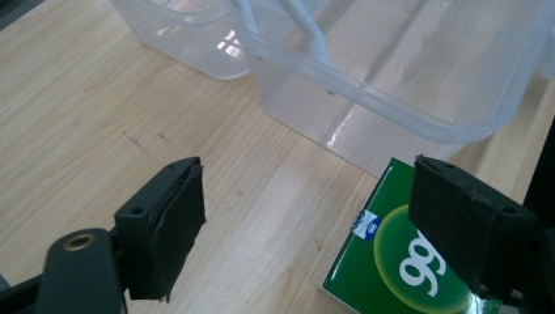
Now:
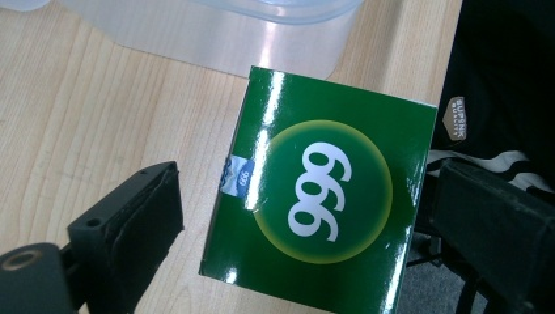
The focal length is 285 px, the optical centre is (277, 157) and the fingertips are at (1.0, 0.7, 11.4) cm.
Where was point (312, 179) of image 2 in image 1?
[422, 244]
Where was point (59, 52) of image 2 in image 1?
[224, 108]
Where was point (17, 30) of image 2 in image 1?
[203, 88]
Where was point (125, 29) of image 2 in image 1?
[276, 105]
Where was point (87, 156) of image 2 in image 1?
[216, 182]
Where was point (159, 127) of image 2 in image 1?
[278, 179]
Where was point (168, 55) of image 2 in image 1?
[300, 132]
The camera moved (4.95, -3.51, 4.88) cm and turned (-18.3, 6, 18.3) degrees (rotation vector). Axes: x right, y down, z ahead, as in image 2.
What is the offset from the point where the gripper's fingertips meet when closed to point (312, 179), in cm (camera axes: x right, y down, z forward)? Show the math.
Match in image 1: (422, 244)
Lens distortion: small
Corrected for the turn = (422, 244) rotated by (18.3, -6, -18.3) degrees = (389, 108)
Parallax in x = 389 - 312 = 77 px
Pixels from centre = 389 - 277 = 112 px
Depth = (focal length · move right - pixels from centre · move ahead) / parallax = (285 · 4.95 - 112 · 4.88) / 77 = (1410.75 - 546.56) / 77 = 864.19 / 77 = 11.2 cm
Right of the camera = (x - centre x) · depth / focal length = (312 - 277) · 11.2 / 285 = 1.4 cm
Down from the camera = (y - centre y) · depth / focal length = (179 - 157) · 11.2 / 285 = 0.9 cm
Offset = (right, down, depth) - fingertips = (1.4, 0.9, 11.2) - (1.0, 0.7, 11.4) = (0.4, 0.2, -0.2) cm
Between the fingers? yes
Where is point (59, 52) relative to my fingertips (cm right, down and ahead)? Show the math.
Match in image 1: (224, 108)
Lens distortion: small
Corrected for the turn = (224, 108) rotated by (18.3, -6, -18.3) degrees = (155, 32)
Parallax in x = 155 - 59 = 96 px
Pixels from centre = 155 - 277 = -122 px
Depth = (focal length · move right - pixels from centre · move ahead) / parallax = (285 · 4.95 - (-122) · 4.88) / 96 = (1410.75 - (-595.36)) / 96 = 2006.11 / 96 = 20.9 cm
Right of the camera ≈ -16.2 cm
Down from the camera ≈ -7.7 cm
Offset = (right, down, depth) - fingertips = (-16.2, -7.7, 20.9) - (1.0, 0.7, 11.4) = (-17.2, -8.4, 9.5) cm
Between the fingers? no
